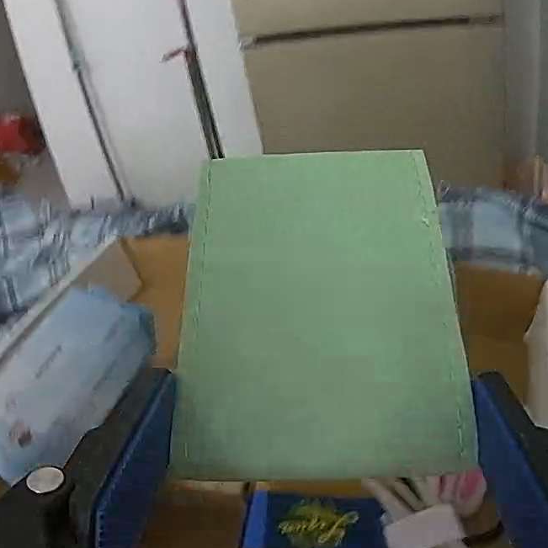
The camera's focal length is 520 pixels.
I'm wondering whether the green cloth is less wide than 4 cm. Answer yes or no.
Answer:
no
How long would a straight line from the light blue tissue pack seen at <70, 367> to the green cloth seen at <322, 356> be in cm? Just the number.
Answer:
10.6
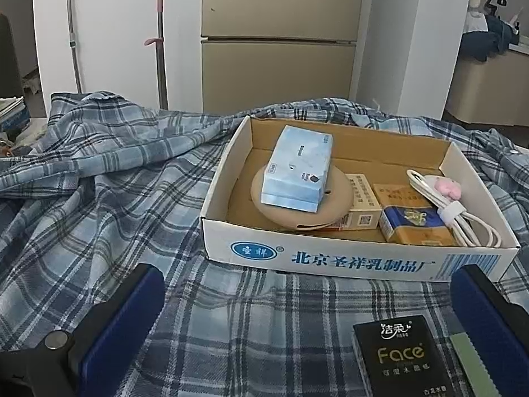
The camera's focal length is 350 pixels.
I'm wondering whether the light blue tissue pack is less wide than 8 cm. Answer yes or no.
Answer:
yes
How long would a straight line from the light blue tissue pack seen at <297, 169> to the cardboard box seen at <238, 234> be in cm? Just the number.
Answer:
6.3
